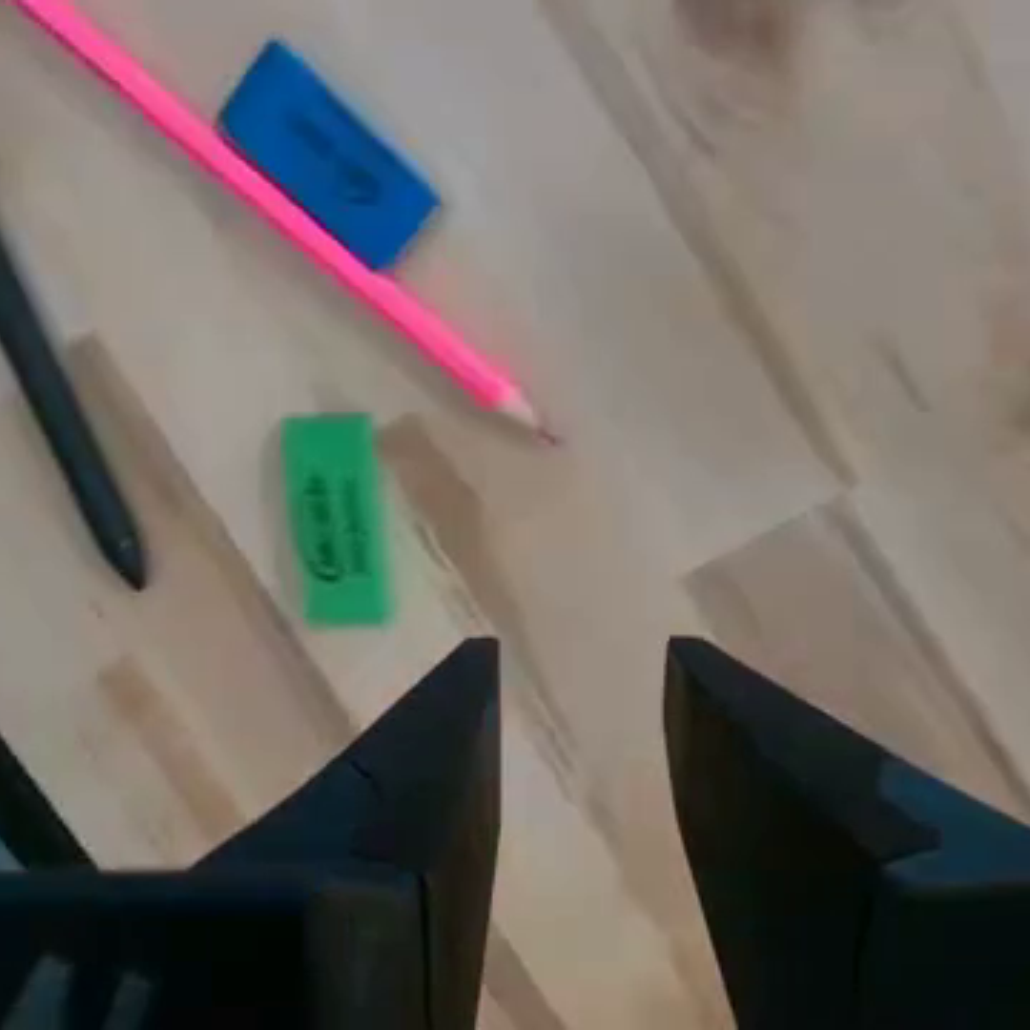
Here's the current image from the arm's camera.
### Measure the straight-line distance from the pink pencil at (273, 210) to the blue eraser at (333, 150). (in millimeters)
approx 18 millimeters

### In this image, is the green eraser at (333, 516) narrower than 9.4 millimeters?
no

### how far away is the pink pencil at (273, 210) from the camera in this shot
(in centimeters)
Roughly 19.7 centimeters.

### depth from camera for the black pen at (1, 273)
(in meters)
Maybe 0.213 meters.

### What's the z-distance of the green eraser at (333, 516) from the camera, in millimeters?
The green eraser at (333, 516) sits about 216 millimeters away.

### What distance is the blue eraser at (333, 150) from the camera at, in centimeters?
Somewhere near 19.3 centimeters.

